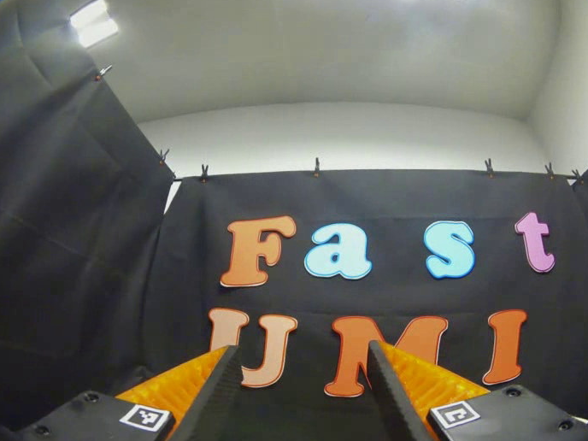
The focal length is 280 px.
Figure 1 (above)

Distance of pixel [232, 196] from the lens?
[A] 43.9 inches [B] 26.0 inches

[A] 43.9 inches

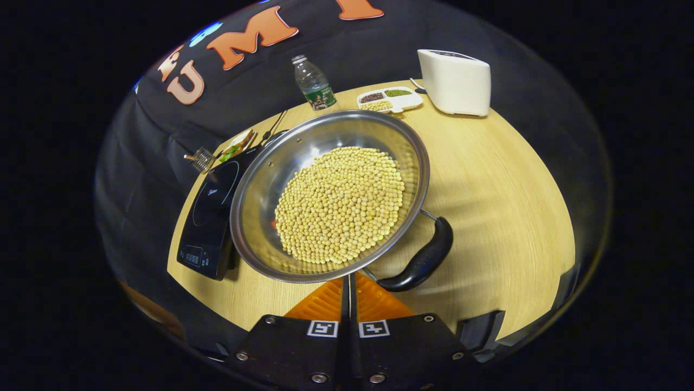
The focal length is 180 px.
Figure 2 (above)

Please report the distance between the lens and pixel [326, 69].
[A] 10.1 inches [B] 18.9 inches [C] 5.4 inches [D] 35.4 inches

[B] 18.9 inches

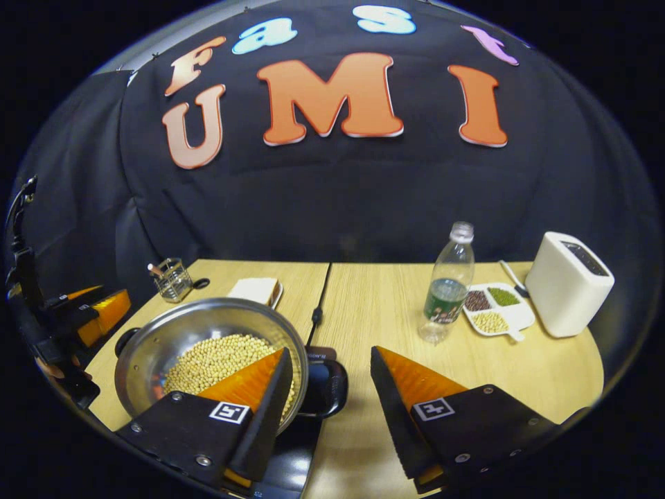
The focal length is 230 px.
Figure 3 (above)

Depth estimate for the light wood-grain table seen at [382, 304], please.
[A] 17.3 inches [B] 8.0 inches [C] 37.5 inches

[A] 17.3 inches

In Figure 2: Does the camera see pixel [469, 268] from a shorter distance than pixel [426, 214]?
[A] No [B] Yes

[B] Yes

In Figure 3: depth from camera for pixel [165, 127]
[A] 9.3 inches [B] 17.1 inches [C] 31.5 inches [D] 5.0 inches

[B] 17.1 inches

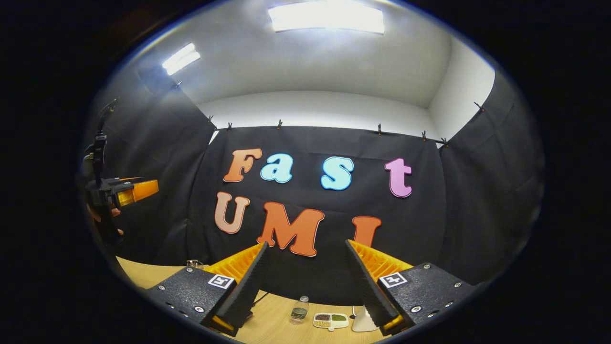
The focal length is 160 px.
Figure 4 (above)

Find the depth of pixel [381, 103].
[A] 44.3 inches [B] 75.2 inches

[B] 75.2 inches

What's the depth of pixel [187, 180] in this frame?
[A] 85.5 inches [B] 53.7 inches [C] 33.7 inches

[C] 33.7 inches

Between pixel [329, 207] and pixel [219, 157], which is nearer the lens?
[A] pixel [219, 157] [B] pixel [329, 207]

[B] pixel [329, 207]

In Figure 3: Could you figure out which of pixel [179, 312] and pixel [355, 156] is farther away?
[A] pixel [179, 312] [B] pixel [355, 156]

[B] pixel [355, 156]

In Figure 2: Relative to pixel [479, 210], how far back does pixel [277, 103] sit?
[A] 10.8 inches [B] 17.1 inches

[B] 17.1 inches

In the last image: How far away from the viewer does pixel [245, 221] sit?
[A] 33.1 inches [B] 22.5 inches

[A] 33.1 inches

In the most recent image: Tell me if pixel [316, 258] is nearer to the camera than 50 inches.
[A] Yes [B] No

[A] Yes

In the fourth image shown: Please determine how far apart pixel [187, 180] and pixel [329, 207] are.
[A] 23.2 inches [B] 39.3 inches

[B] 39.3 inches

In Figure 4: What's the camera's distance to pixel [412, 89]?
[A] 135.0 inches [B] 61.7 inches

[B] 61.7 inches

